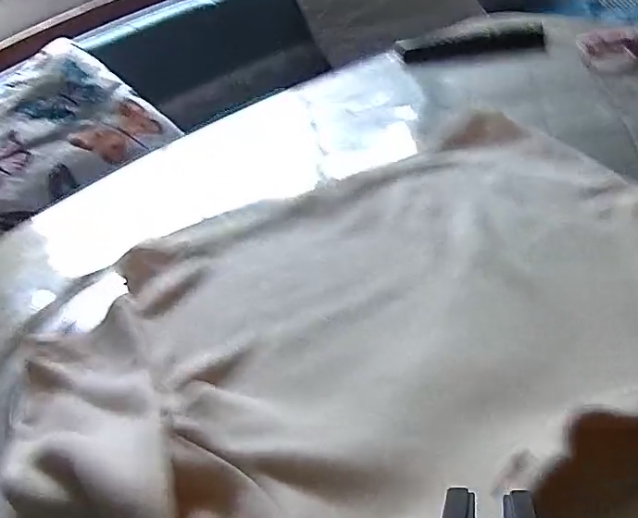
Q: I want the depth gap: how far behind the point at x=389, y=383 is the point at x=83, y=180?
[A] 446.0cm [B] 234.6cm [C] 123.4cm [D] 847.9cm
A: C
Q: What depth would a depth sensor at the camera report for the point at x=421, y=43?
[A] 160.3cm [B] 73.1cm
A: B
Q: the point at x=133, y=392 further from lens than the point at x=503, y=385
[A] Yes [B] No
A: A
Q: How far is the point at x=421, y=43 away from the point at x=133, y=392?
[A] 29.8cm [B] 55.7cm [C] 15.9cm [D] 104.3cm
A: B
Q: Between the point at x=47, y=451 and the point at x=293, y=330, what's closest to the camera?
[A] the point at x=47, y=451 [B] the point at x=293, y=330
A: A
